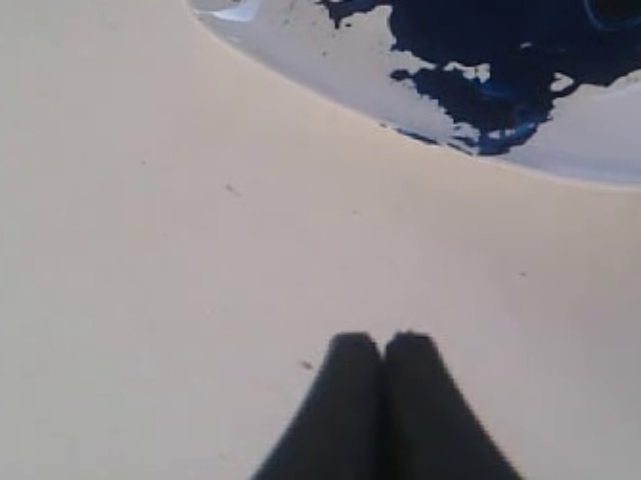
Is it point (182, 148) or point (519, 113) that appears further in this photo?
point (182, 148)

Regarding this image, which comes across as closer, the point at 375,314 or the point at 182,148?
the point at 375,314

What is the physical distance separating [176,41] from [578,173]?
18.0 cm

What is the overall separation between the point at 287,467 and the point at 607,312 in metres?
0.238

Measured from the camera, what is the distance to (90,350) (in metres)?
0.354

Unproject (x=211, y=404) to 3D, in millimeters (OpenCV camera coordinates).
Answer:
(-37, 56, 334)

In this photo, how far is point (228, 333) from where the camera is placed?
0.341 meters

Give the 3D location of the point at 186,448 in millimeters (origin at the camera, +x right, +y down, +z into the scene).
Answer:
(-45, 70, 332)

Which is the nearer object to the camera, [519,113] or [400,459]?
[400,459]

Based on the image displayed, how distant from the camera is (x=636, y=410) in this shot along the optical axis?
293mm

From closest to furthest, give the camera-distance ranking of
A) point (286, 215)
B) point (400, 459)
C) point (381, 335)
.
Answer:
point (400, 459) < point (381, 335) < point (286, 215)

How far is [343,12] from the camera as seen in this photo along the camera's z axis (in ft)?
1.214

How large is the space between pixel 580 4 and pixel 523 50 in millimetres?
28

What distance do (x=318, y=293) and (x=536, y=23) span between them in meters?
0.129

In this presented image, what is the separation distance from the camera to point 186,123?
0.376m

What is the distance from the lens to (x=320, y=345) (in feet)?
1.083

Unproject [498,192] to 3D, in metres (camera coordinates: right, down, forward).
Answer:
(0.063, -0.017, 0.329)

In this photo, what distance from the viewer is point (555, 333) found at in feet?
1.009

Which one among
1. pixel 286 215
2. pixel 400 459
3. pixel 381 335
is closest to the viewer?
pixel 400 459

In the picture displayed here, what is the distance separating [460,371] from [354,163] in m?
0.087

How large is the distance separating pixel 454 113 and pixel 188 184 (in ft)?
0.349

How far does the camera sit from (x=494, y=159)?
1.038 ft

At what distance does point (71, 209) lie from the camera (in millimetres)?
378
